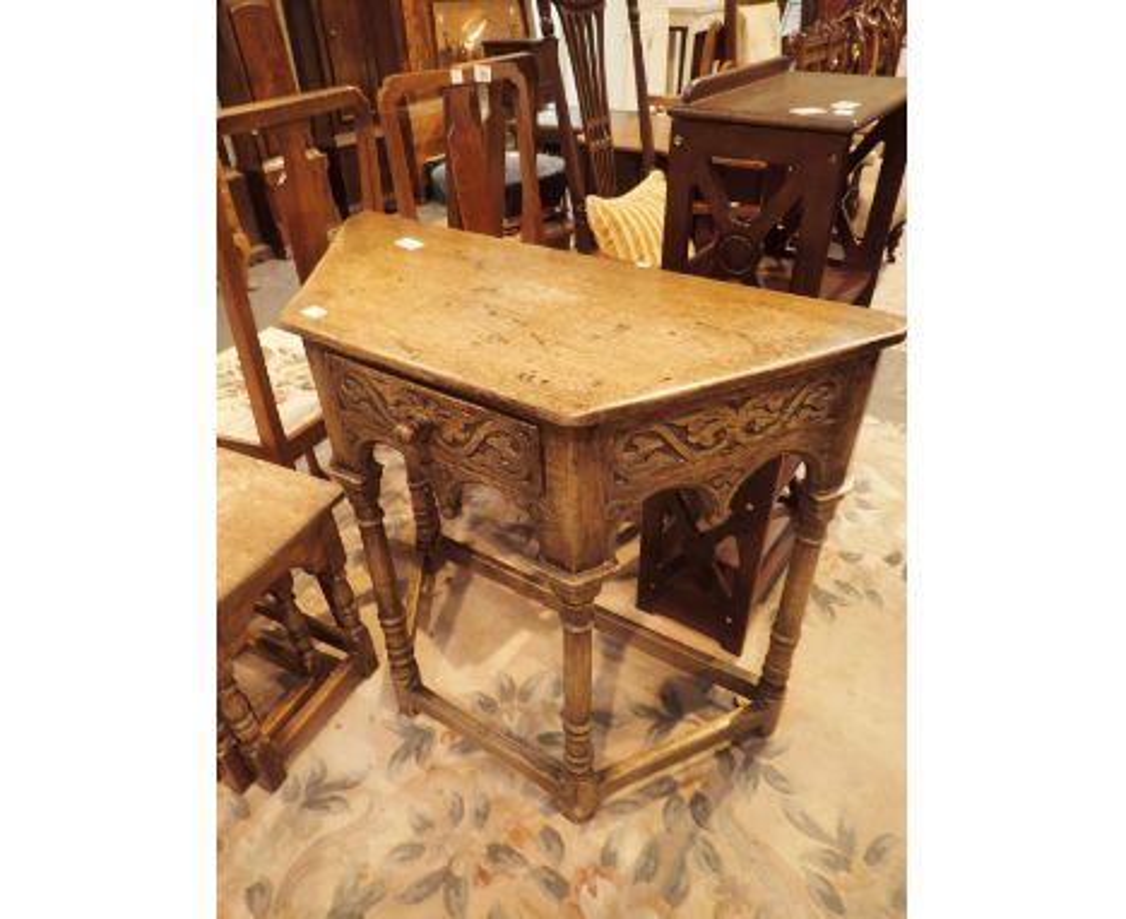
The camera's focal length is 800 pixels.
**Now determine: the wooden foot seen at (383, 580) or the table top seen at (556, 323), which is farther from the camera?**
wooden foot

**Is it the spot at (874, 549) or the spot at (465, 374) that's farther from the camera?**
spot at (874, 549)

**The spot at (679, 427) is how far from the camera? (in m) Digits only.**
0.951

**what depth is the spot at (508, 542) at
(in m) Digits only.**
1.956

